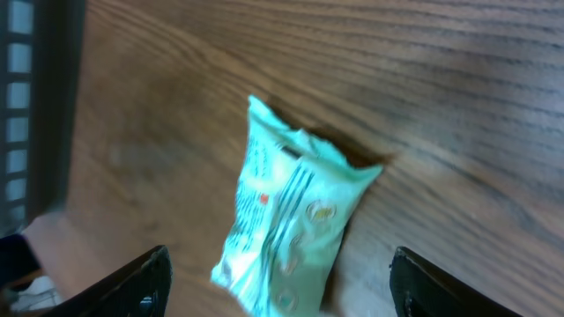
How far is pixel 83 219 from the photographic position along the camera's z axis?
0.349 meters

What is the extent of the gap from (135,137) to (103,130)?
0.198ft

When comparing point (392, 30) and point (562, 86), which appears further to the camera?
point (392, 30)

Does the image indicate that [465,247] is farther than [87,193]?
No

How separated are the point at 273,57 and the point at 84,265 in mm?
371

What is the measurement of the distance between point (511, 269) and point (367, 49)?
0.383 feet

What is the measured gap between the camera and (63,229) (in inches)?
15.35

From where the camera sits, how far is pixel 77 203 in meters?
0.354

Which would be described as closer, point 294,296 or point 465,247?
point 465,247

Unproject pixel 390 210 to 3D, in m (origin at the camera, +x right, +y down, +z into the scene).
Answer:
(0.056, 0.027, 0.144)

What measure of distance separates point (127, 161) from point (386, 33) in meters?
0.252

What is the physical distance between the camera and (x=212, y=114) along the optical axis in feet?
0.677

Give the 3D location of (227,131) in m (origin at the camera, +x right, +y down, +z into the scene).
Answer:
(-0.036, -0.018, 0.200)

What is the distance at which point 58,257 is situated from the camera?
0.413m

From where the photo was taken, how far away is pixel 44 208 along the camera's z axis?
35.1cm

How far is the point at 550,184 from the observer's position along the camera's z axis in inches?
4.33

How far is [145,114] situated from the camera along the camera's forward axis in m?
0.252

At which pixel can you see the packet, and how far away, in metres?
(286, 233), 0.143 metres
